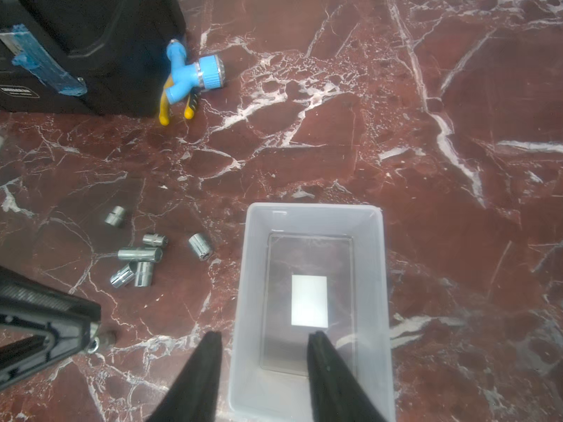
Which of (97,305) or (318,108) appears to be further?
(318,108)

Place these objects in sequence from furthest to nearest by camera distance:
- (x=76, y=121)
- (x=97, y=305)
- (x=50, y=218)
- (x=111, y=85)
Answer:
1. (x=76, y=121)
2. (x=50, y=218)
3. (x=111, y=85)
4. (x=97, y=305)

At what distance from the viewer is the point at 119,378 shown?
0.240 m

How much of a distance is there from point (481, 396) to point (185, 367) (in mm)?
262

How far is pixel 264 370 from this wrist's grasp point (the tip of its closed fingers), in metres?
0.163

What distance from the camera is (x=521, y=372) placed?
0.219 meters

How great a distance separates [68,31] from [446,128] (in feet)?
1.357

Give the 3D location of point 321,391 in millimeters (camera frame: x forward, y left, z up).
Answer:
(80, -13, -55)

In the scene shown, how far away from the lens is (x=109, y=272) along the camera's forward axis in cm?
27.6

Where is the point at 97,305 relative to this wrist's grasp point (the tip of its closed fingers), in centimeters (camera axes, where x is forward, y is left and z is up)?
(4.3, 10.7, -0.5)

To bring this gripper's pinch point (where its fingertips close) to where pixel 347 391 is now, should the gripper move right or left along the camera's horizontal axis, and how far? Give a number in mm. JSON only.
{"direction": "right", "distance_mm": 25}

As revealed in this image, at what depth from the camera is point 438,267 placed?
0.814 ft

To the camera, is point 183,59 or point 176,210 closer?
point 176,210

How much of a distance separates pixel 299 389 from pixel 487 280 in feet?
0.649

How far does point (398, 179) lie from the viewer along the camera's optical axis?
0.912 ft

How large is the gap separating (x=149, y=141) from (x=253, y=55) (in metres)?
0.196

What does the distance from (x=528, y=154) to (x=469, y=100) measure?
81 mm

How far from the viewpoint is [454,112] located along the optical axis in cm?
29.6

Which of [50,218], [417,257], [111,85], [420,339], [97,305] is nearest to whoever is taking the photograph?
[97,305]

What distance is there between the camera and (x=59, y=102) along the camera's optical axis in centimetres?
32.3

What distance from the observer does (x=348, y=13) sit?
0.359m

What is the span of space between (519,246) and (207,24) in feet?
1.637

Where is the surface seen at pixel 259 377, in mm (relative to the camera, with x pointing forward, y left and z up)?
(218, 21, -142)

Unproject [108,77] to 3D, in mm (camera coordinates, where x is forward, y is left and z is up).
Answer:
(261, 205, 147)

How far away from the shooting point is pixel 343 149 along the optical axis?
0.295 metres

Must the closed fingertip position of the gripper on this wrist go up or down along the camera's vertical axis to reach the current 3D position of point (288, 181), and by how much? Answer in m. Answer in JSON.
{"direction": "up", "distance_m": 0.083}

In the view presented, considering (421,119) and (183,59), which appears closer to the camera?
(421,119)
